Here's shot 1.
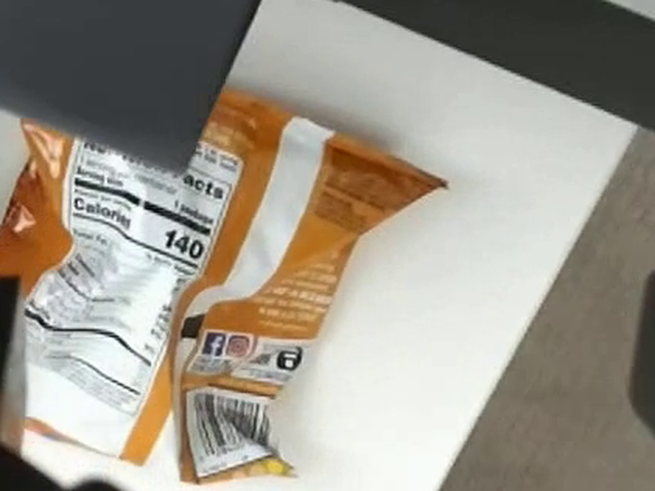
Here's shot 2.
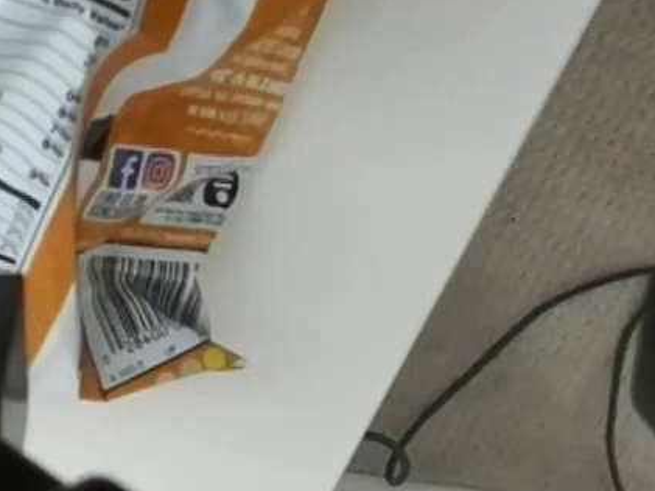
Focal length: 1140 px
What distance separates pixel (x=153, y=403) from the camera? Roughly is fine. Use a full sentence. In camera coordinates, pixel (x=153, y=403) has a depth of 29 centimeters.
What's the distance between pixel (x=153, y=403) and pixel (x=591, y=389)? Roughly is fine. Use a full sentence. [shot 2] From pixel (x=153, y=403) to pixel (x=591, y=389) it is 127 centimeters.
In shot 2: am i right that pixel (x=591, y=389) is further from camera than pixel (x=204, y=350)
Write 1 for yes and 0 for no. 1
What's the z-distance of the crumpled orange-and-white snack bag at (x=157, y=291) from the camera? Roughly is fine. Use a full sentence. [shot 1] Along the camera's viewing axis, the crumpled orange-and-white snack bag at (x=157, y=291) is 34 centimeters out.
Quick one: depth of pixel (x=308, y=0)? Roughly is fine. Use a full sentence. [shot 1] As far as I can tell, pixel (x=308, y=0) is 36 centimeters from the camera.
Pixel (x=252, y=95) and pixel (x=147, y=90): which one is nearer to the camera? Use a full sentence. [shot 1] Of pixel (x=252, y=95) and pixel (x=147, y=90), the lower depth value goes to pixel (x=147, y=90).
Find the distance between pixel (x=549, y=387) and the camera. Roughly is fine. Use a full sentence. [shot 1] The range from the camera to pixel (x=549, y=387) is 135 centimeters.
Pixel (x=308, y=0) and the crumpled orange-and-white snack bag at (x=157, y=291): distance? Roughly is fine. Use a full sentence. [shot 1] Measured in 3D, the distance from pixel (x=308, y=0) to the crumpled orange-and-white snack bag at (x=157, y=291) is 10 centimeters.
